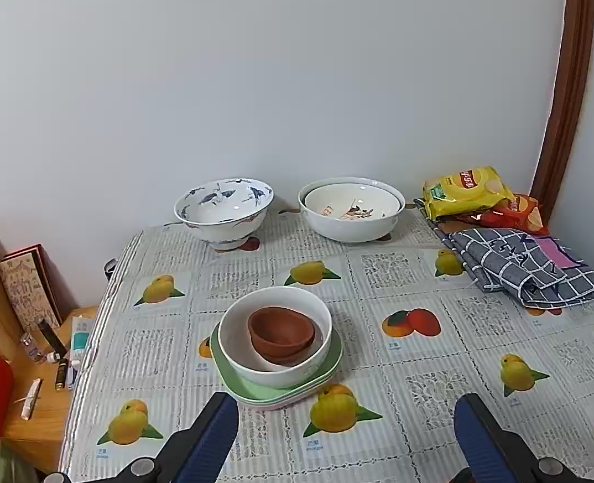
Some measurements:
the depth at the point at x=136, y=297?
50.5 centimetres
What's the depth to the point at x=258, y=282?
51.8 centimetres
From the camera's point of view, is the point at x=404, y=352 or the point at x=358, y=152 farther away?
the point at x=358, y=152
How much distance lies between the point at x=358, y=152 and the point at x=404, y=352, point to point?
43.4 centimetres
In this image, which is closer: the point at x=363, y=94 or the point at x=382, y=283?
the point at x=382, y=283
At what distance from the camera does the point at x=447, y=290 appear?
48.6 centimetres
